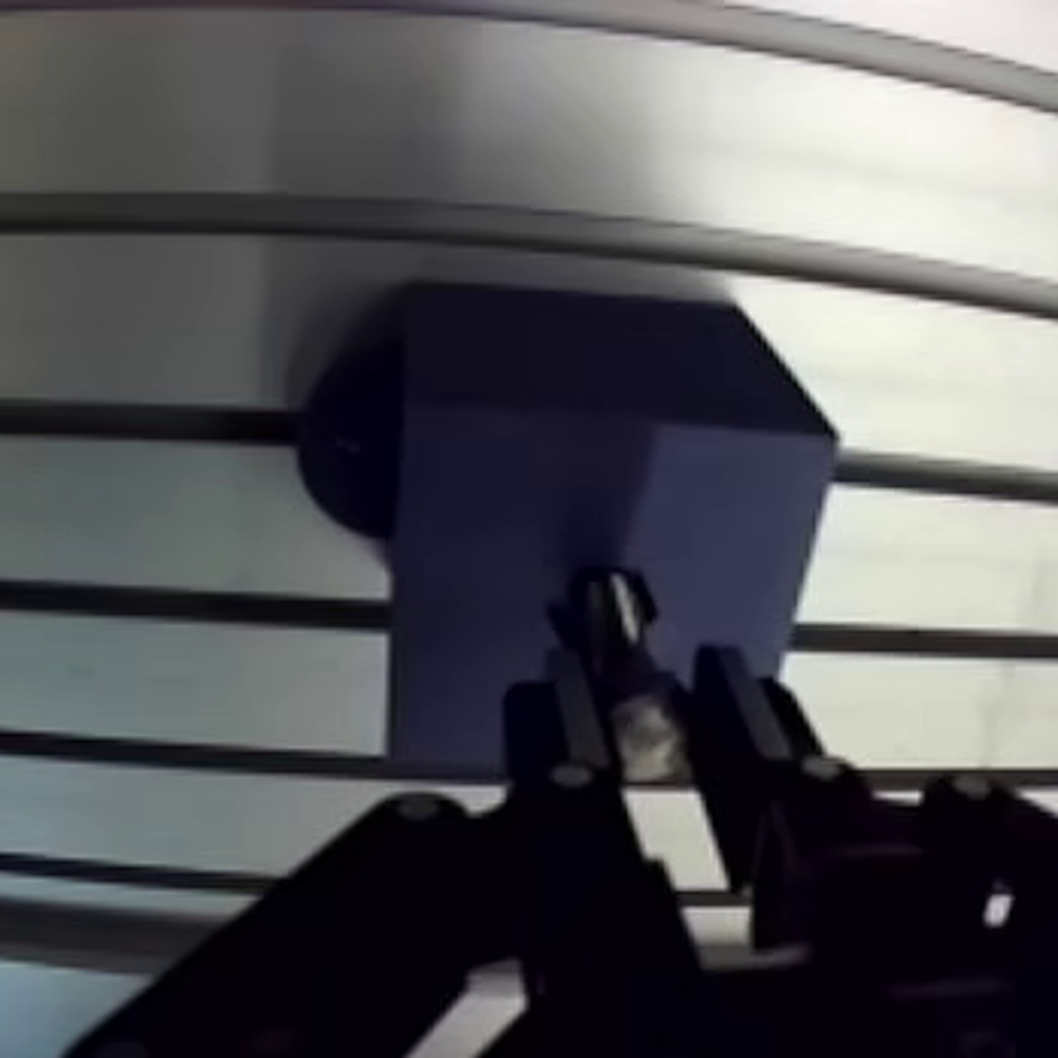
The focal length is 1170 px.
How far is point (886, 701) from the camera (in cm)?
30.9
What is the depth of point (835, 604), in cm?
29.1
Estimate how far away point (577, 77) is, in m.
0.221
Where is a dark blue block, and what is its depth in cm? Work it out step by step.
Pixel: (619, 438)
Edges: (396, 527), (811, 539)
Apparent span = √((811 - 396)² + (539 - 527)²) = 415 px
Actual span ≈ 7.3 cm
Depth = focal length × actual span / apparent span = 1170 × 7.3 / 415 = 20.6 cm
